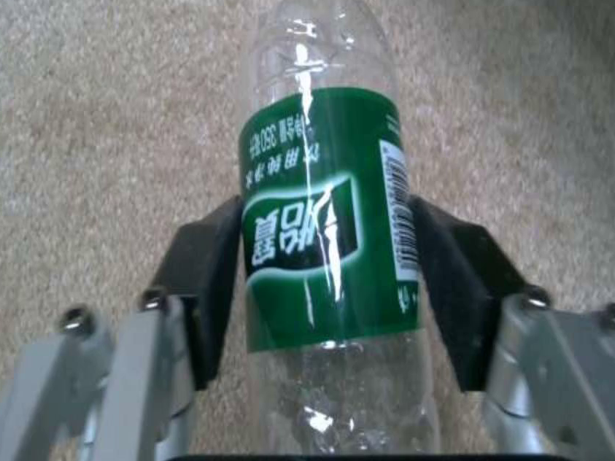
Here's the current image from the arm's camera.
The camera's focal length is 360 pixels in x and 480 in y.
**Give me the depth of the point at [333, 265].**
99 millimeters

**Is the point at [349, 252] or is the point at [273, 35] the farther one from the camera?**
the point at [273, 35]

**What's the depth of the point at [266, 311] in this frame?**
104 millimeters

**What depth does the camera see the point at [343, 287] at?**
98 millimeters

